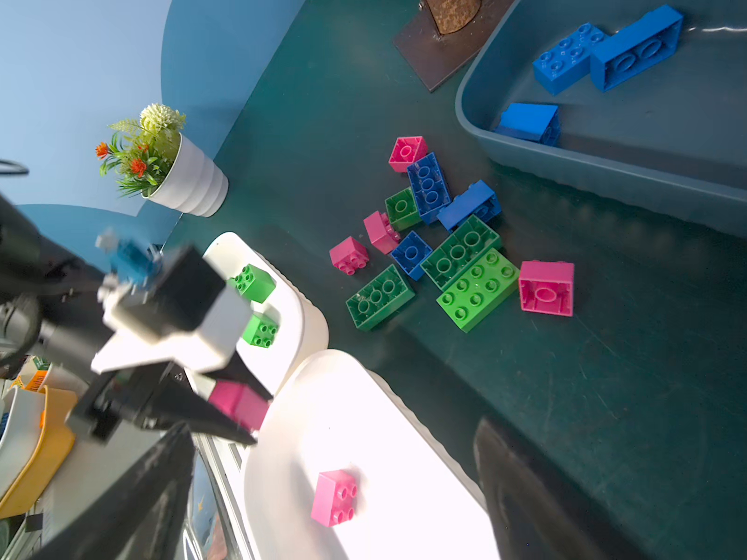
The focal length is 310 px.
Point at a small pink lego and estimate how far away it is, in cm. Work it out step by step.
Location: (547, 278)
Edge pixels: (545, 313), (547, 262)
Apparent span = √((547 − 545)² + (313 − 262)²) = 51 px
Actual span ≈ 3.8 cm
Distance = focal length × actual span / apparent span = 310 × 3.8 / 51 = 23.1 cm
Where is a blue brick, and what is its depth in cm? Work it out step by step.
Location: (640, 45)
Edge pixels: (625, 27), (648, 67)
Apparent span = √((648 − 625)² + (67 − 27)²) = 46 px
Actual span ≈ 3.7 cm
Distance = focal length × actual span / apparent span = 310 × 3.7 / 46 = 24.9 cm
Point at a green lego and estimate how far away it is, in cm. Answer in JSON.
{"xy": [488, 281], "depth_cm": 25.3}
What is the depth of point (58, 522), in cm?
58.7
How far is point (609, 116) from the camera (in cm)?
25.8
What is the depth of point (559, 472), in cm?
21.0
